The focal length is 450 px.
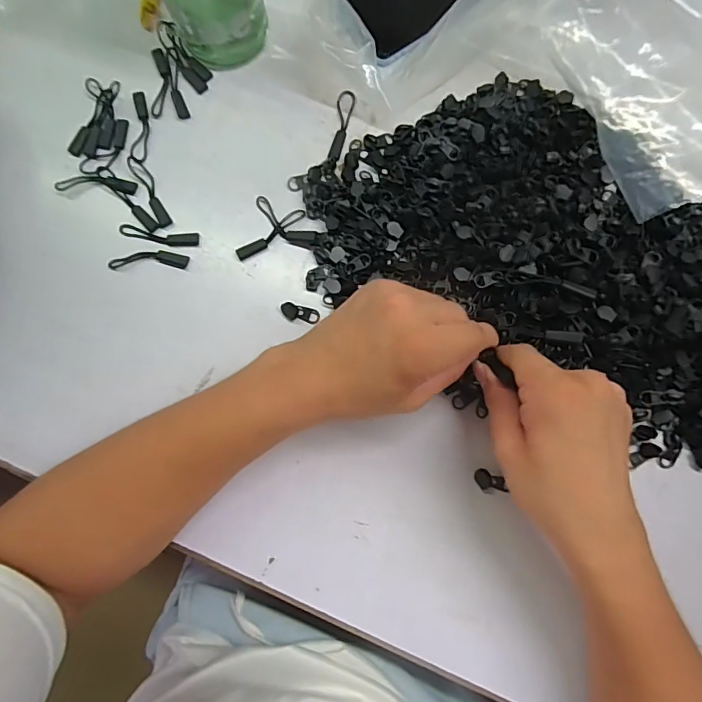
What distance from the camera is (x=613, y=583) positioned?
216 millimetres

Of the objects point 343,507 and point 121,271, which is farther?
point 121,271

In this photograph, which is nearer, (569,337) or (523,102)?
(569,337)

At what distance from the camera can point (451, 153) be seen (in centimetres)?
34.3

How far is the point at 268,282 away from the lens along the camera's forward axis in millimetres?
349

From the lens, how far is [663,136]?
33.0cm

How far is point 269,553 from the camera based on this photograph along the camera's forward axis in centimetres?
31.4

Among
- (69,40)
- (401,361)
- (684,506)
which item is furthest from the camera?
(69,40)

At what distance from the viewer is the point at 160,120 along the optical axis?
0.377 meters

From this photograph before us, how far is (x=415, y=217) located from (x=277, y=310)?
0.124m

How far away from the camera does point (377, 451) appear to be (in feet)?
1.053

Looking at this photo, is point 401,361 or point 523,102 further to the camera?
point 523,102

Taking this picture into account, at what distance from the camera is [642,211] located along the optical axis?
324 mm

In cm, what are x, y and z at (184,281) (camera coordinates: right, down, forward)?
(-12.5, -5.2, 35.1)

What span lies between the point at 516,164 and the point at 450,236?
75mm

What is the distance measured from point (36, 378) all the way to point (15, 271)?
82 mm

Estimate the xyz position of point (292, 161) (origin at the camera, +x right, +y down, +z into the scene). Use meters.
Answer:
(-0.046, -0.149, 0.365)

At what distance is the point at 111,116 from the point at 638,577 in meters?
0.478

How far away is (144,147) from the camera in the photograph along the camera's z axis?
37.2 centimetres

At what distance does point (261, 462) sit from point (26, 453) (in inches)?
6.54

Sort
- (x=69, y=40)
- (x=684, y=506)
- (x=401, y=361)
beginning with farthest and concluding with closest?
(x=69, y=40), (x=684, y=506), (x=401, y=361)

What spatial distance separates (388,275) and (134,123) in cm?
23.9

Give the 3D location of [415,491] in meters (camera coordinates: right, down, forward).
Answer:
(0.046, 0.099, 0.315)
